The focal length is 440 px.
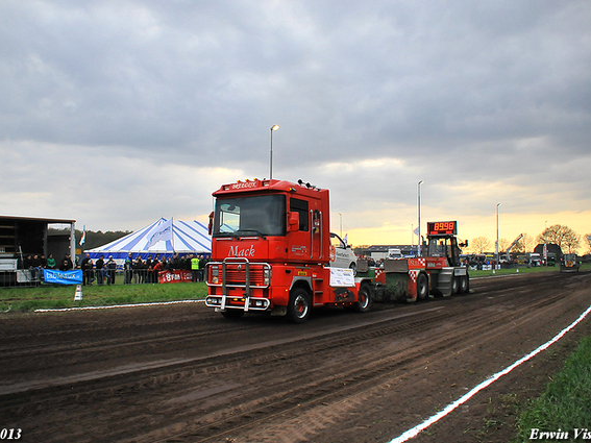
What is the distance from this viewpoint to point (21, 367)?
609cm

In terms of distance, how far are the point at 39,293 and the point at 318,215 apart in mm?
12351

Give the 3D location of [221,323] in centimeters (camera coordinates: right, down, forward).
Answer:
(-183, 253, 1071)

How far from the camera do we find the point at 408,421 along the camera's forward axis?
179 inches

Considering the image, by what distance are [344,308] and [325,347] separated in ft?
22.4

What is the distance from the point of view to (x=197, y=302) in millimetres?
15796

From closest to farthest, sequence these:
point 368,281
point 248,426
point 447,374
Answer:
point 248,426 < point 447,374 < point 368,281

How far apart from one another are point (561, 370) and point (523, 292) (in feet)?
55.4

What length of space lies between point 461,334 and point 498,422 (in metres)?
5.59

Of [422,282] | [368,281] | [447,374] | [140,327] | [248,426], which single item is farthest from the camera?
[422,282]

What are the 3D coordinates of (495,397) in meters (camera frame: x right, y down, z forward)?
(2.43, 2.14, 5.37)

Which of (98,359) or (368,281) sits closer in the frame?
(98,359)

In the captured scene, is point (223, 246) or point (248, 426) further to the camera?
point (223, 246)

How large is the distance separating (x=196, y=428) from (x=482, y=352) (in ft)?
18.9

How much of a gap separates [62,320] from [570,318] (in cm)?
1367

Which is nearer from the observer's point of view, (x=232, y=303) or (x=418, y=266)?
(x=232, y=303)

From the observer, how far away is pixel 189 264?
25526 millimetres

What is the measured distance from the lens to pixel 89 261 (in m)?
22.6

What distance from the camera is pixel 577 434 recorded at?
4.03 metres

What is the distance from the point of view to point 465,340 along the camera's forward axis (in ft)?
30.0

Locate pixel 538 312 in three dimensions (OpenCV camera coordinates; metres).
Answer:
(7.63, 2.86, 13.96)

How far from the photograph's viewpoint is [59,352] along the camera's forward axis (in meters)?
7.04

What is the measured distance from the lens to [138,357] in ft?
22.8
